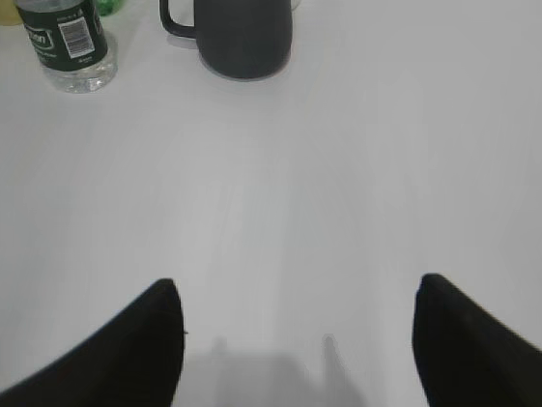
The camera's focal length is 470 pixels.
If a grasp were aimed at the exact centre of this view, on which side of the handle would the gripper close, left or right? right
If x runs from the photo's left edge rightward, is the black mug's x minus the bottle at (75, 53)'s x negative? no
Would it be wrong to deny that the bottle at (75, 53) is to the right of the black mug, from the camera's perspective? no
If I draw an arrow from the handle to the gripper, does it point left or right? right
